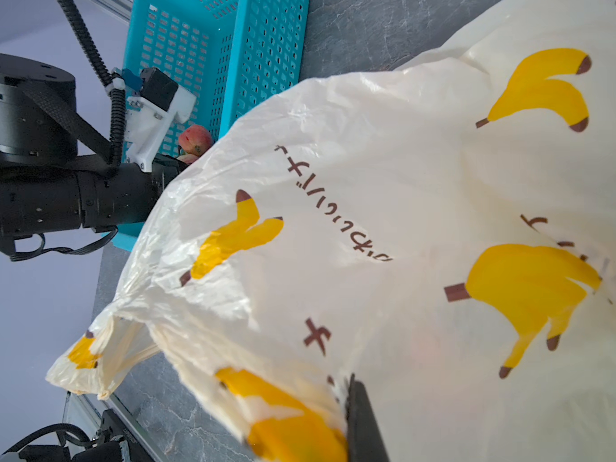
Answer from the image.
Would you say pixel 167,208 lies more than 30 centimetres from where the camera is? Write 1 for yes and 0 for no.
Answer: 0
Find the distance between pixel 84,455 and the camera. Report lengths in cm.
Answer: approx. 47.5 centimetres
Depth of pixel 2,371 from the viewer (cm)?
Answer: approx. 67.6 centimetres
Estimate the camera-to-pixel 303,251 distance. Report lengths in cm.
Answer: approx. 13.2 centimetres
